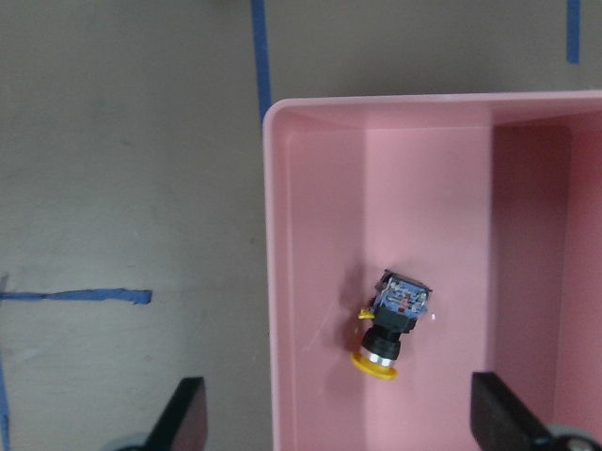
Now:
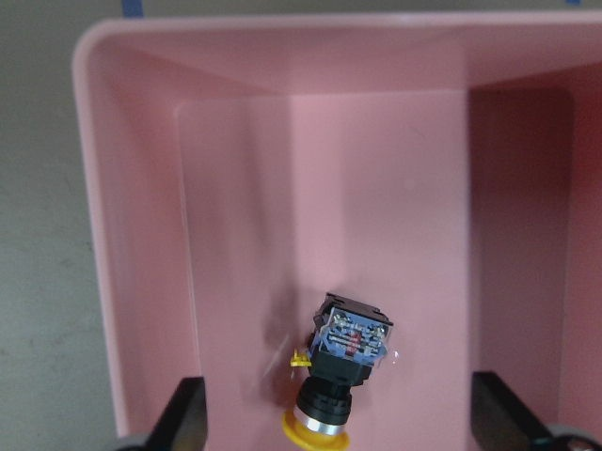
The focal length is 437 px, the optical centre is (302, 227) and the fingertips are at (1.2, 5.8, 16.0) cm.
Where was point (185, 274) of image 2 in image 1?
[288, 252]
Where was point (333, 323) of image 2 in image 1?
[390, 288]
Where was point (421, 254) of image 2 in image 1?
[454, 244]
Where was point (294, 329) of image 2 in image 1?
[361, 294]
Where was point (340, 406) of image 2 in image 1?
[393, 346]
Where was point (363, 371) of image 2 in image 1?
[410, 323]
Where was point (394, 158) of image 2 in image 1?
[437, 174]
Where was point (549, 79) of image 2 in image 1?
[553, 120]
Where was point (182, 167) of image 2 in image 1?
[290, 178]
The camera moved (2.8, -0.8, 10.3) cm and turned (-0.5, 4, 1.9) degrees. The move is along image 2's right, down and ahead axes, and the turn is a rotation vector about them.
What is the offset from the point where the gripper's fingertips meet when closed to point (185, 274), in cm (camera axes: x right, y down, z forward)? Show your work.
Same point in image 1: (288, 252)
Lens distortion: small
Corrected for the turn = (288, 252) rotated by (0.5, -4, -1.9) degrees = (258, 249)
Disparity in x = 258 - 185 = 73 px
Pixels from centre = 258 - 302 = -44 px
Depth = (focal length * move right - pixels from centre * move ahead) / disparity = (437 * 2.8 - (-44) * 10.3) / 73 = (1223.6 - (-453.2)) / 73 = 1676.8 / 73 = 23.0 cm
Right of the camera = (x - centre x) * depth / focal length = (185 - 302) * 23.0 / 437 = -6.2 cm
Down from the camera = (y - centre y) * depth / focal length = (274 - 227) * 23.0 / 437 = 2.5 cm
From the fingertips = (right, down, depth) - fingertips = (-6.2, 2.5, 23.0) - (1.2, 5.8, 16.0) = (-7.4, -3.3, 7.0) cm
Between the fingers? no
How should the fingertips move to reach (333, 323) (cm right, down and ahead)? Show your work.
Same point in image 1: (390, 288)
Lens distortion: small
Corrected for the turn = (390, 288) rotated by (0.5, -4, -1.9) degrees = (360, 281)
Disparity in y = 281 - 323 = -42 px
Pixels from centre = 281 - 227 = 54 px
Depth = (focal length * move down - pixels from centre * move ahead) / disparity = (437 * (-0.8) - 54 * 10.3) / (-42) = (-349.6 - 556.2) / (-42) = -905.8 / (-42) = 21.6 cm
Right of the camera = (x - centre x) * depth / focal length = (333 - 302) * 21.6 / 437 = 1.5 cm
Down from the camera = (y - centre y) * depth / focal length = (323 - 227) * 21.6 / 437 = 4.7 cm
From the fingertips = (right, down, depth) - fingertips = (1.5, 4.7, 21.6) - (1.2, 5.8, 16.0) = (0.3, -1.1, 5.6) cm
Between the fingers? no
